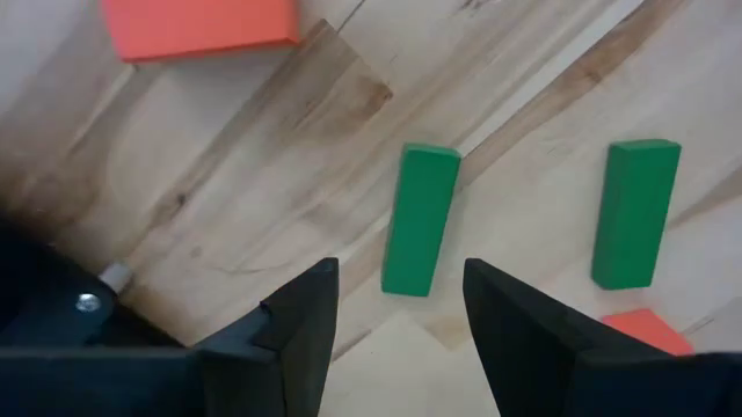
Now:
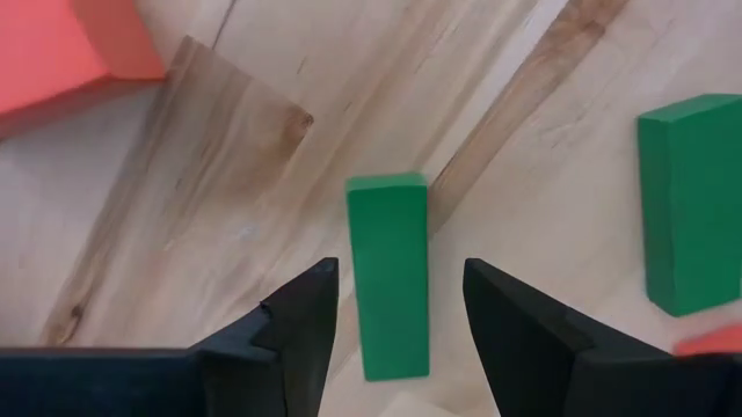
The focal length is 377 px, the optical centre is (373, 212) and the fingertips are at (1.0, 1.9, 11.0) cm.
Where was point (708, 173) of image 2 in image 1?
[647, 192]
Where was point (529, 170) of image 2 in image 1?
[529, 165]
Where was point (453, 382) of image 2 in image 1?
[440, 313]
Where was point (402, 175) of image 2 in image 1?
[444, 148]
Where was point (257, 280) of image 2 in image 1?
[319, 204]
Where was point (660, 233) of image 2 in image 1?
[607, 229]
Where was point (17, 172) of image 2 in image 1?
[172, 90]
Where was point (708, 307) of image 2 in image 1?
[628, 288]
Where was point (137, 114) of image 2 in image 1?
[270, 66]
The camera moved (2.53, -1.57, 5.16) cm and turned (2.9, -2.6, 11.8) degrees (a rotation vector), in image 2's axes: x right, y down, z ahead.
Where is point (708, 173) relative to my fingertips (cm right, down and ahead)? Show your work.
Match in image 1: (647, 192)
Lens distortion: small
With the camera's turn undone = (647, 192) rotated by (-2.9, 2.6, -11.8) degrees = (664, 152)
Shift in x = 664 - 708 = -44 px
Pixels from centre = 664 - 373 = 291 px
Depth = (focal length * move right - pixels from centre * move ahead) / shift = (377 * 2.53 - 291 * 5.16) / (-44) = (953.81 - 1501.56) / (-44) = -547.75 / (-44) = 12.4 cm
Right of the camera ~ 11.2 cm
Down from the camera ~ -1.3 cm
From the fingertips = (right, down, depth) - fingertips = (11.2, -1.3, 12.4) - (1.0, 1.9, 11.0) = (10.2, -3.2, 1.4) cm
Would the fingertips close on that exact spot? no
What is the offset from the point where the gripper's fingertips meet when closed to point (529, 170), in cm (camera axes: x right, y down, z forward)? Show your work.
Match in image 1: (529, 165)
Lens distortion: small
With the camera's turn undone = (529, 165) rotated by (-2.9, 2.6, -11.8) degrees = (537, 150)
Shift in y = 150 - 170 = -20 px
Pixels from centre = 150 - 212 = -62 px
Depth = (focal length * move down - pixels from centre * move ahead) / shift = (377 * (-1.57) - (-62) * 5.16) / (-20) = (-591.89 - (-319.92)) / (-20) = -271.97 / (-20) = 13.6 cm
Right of the camera = (x - centre x) * depth / focal length = (529 - 373) * 13.6 / 377 = 5.6 cm
Down from the camera = (y - centre y) * depth / focal length = (170 - 212) * 13.6 / 377 = -1.5 cm
From the fingertips = (right, down, depth) - fingertips = (5.6, -1.5, 13.6) - (1.0, 1.9, 11.0) = (4.6, -3.4, 2.6) cm
Would the fingertips close on that exact spot? no
